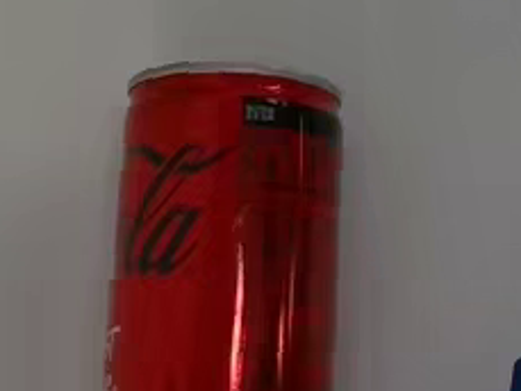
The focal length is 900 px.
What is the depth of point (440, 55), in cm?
23.8
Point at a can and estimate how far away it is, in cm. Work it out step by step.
Position in the image: (221, 305)
Endpoints: (109, 312), (336, 323)
Apparent size = sqrt((336 - 109)**2 + (323 - 312)**2) = 227 px
Actual size ~ 5.1 cm
Distance from the camera = focal length * actual size / apparent size = 900 * 5.1 / 227 = 20.2 cm
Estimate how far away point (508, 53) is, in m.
0.235
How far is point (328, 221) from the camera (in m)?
0.202
